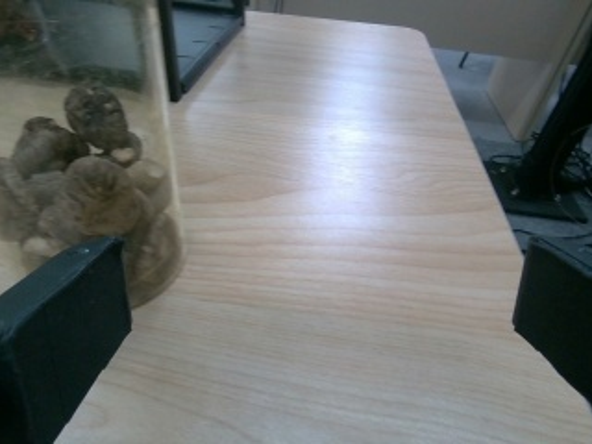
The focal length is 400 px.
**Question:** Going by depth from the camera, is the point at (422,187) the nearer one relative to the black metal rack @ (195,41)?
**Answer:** Yes.

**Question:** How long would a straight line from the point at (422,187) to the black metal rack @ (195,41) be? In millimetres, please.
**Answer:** 242 millimetres.

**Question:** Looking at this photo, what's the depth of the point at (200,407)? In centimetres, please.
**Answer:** 12.4 centimetres.

